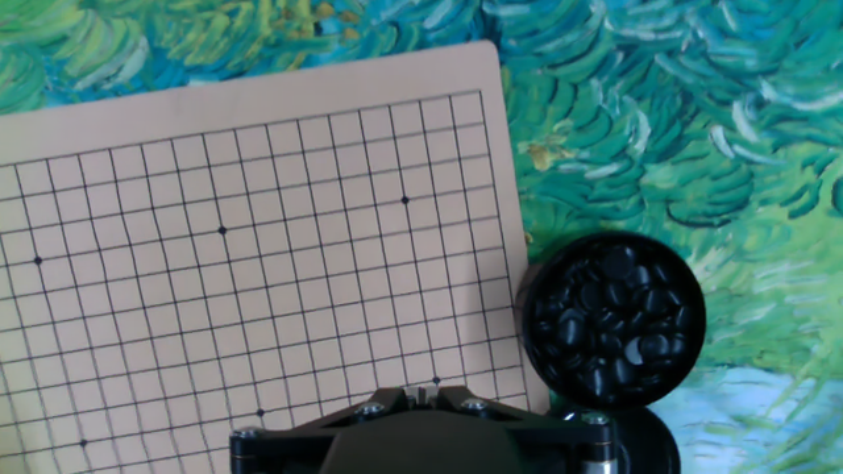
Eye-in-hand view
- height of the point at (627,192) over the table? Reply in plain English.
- Its height is 0.0 inches.
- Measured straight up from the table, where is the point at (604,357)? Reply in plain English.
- Its height is 1.3 inches.
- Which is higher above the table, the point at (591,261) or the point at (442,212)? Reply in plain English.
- It's the point at (591,261).
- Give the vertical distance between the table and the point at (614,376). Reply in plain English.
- Its height is 1.3 inches.
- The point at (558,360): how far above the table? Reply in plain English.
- Its height is 1.3 inches.
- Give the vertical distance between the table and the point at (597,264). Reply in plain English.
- Its height is 1.2 inches.
